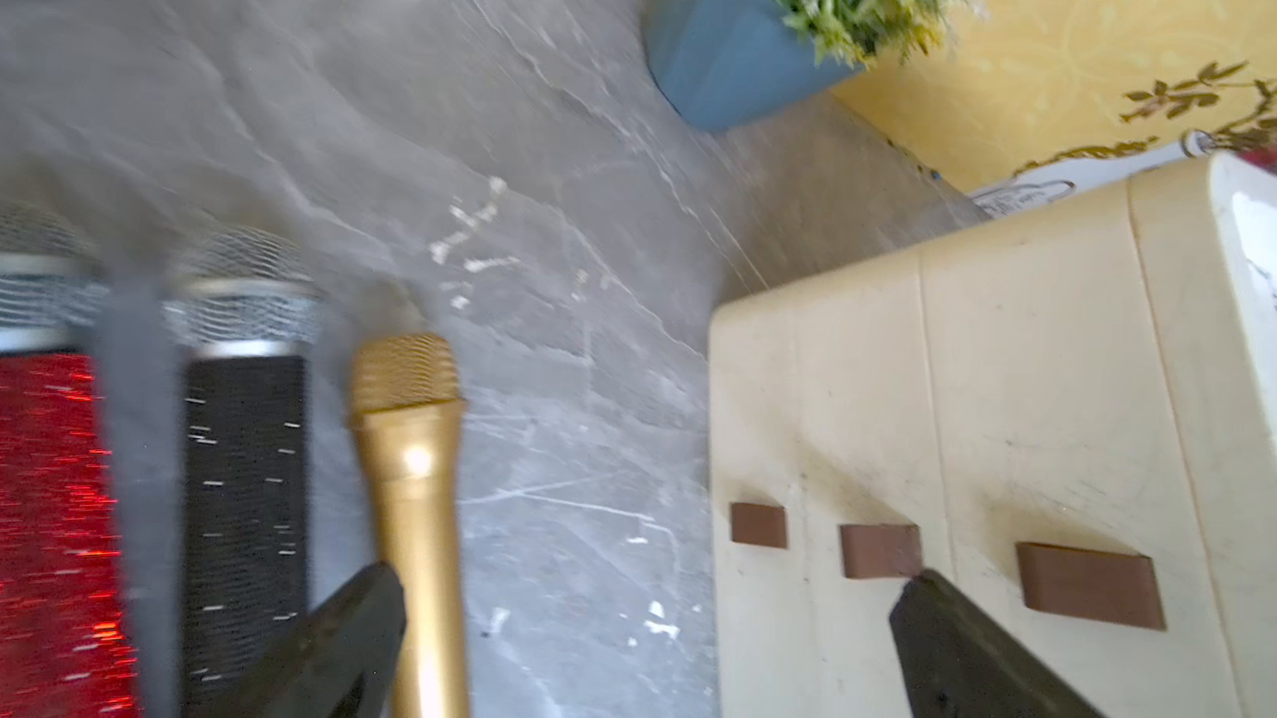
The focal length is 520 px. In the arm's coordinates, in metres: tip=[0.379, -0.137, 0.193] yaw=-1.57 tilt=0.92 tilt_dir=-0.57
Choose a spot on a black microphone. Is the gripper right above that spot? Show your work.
Black microphone: at (241, 309)
Going straight down, the gripper lands at: (428, 517)
Error right in the image ~ -0.074 m
Error up in the image ~ 0.070 m
Image right, in the arm's axes = (cos(yaw), sin(yaw)) = (cos(-1.57), sin(-1.57)) = (0.001, -1.000)
Image up, in the arm's axes = (-sin(yaw), cos(yaw)) = (1.000, 0.001)
Move = error right * image right + error up * image up = -0.074 * (0.001, -1.000) + 0.070 * (1.000, 0.001) = (0.070, 0.074) m
New position = tip + move = (0.379, -0.137) + (0.070, 0.074) = (0.449, -0.063) m
Distance to move = sqrt(0.070**2 + 0.074**2) = 0.102 m
Lined up (within 0.02 m)? 0.102 >= 0.02, so no
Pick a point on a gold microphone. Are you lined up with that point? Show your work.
Gold microphone: at (406, 386)
Going straight down, the gripper lands at: (428, 517)
Error right in the image ~ -0.017 m
Error up in the image ~ 0.049 m
Image right, in the arm's axes = (cos(yaw), sin(yaw)) = (cos(-1.57), sin(-1.57)) = (0.001, -1.000)
Image up, in the arm's axes = (-sin(yaw), cos(yaw)) = (1.000, 0.001)
Move = error right * image right + error up * image up = -0.017 * (0.001, -1.000) + 0.049 * (1.000, 0.001) = (0.049, 0.017) m
New position = tip + move = (0.379, -0.137) + (0.049, 0.017) = (0.428, -0.120) m
Distance to move = sqrt(0.049**2 + 0.017**2) = 0.052 m
Lined up (within 0.02 m)? 0.052 >= 0.02, so no
